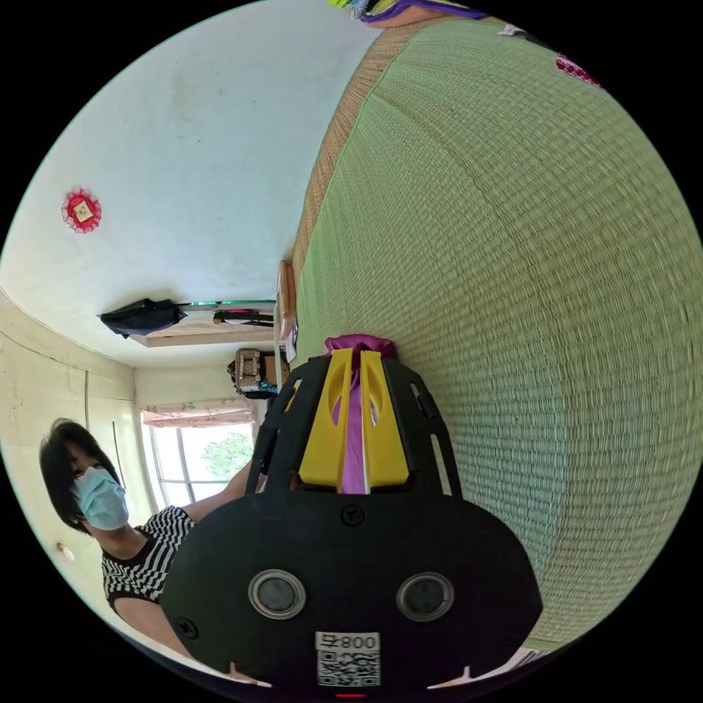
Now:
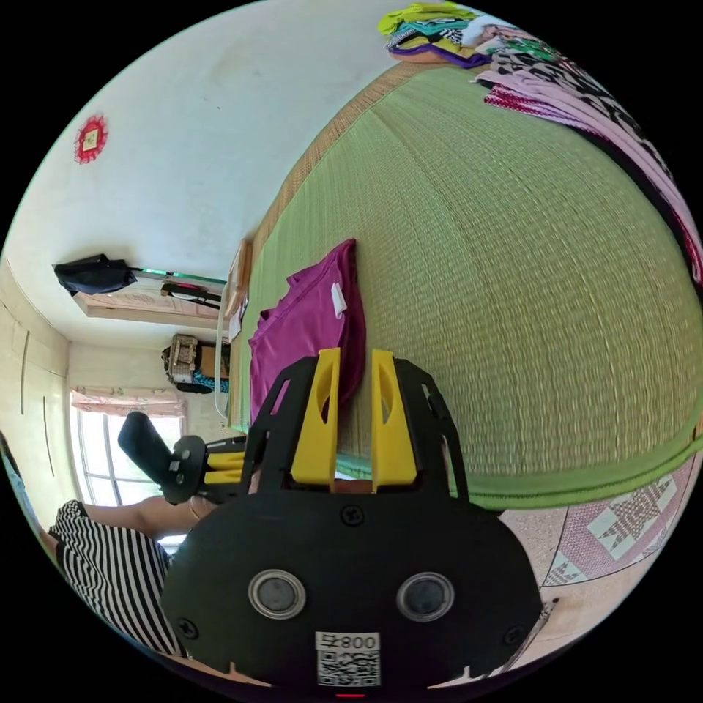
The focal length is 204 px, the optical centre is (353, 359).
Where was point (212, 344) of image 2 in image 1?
[273, 355]
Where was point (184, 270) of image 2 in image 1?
[233, 297]
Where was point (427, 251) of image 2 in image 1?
[500, 406]
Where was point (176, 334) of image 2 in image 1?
[239, 349]
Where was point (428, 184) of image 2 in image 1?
[507, 253]
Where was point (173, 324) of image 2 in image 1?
[234, 341]
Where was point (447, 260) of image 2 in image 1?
[526, 440]
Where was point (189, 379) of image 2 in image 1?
[256, 388]
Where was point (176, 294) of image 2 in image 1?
[229, 320]
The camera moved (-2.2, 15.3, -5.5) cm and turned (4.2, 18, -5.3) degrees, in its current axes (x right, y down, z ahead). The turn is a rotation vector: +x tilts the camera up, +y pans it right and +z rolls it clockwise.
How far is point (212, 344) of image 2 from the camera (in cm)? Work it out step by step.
Match in image 1: (273, 355)
Lens distortion: too large to triangulate
Estimated depth ≈ 228.1 cm
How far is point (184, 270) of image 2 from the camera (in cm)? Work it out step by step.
Match in image 1: (233, 297)
Lens distortion: too large to triangulate
Estimated depth ≈ 102.3 cm
